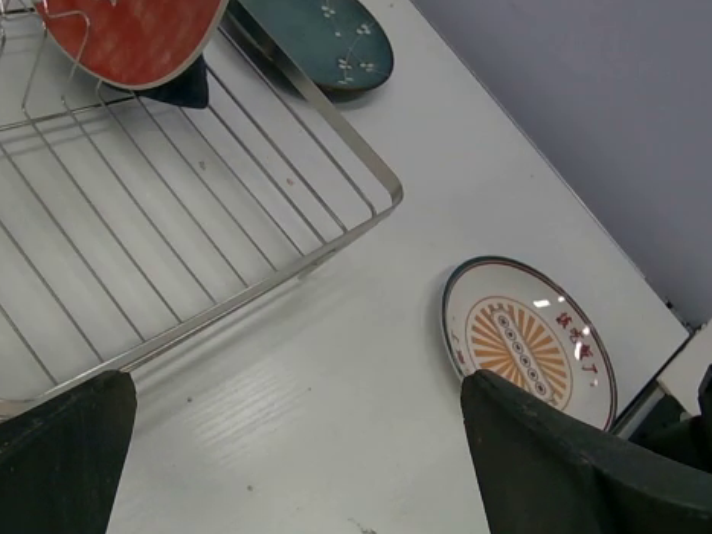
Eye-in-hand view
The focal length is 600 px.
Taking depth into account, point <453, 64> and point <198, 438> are 62.2 centimeters apart.
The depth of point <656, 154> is 76.5 centimeters.
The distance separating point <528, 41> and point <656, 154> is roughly 22.3 centimeters.
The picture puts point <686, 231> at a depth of 76.6 centimeters.
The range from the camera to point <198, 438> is 36.8 centimeters.
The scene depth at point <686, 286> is 78.4 centimeters.
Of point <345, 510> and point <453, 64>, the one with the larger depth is point <453, 64>.
